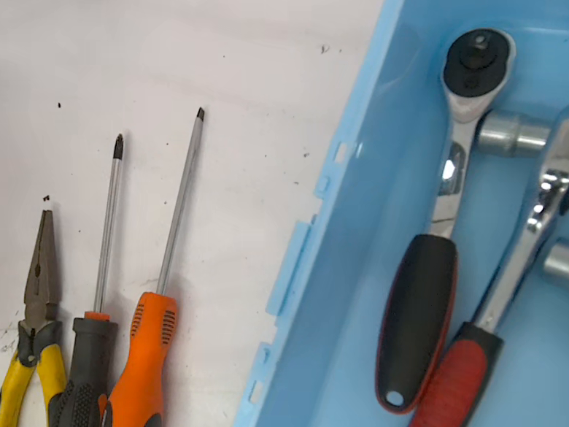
[request] What depth does the camera see pixel (303,126) at?
[reply] roughly 25.7 cm
[request] From the camera's point of view, is pixel (375,39) or pixel (442,18) farther away?
[reply] pixel (442,18)
[request] closer one? pixel (532,59) / pixel (6,227)
[reply] pixel (532,59)
[request] Pixel (11,235) is how far from pixel (39,243)?
[reply] roughly 4.2 cm
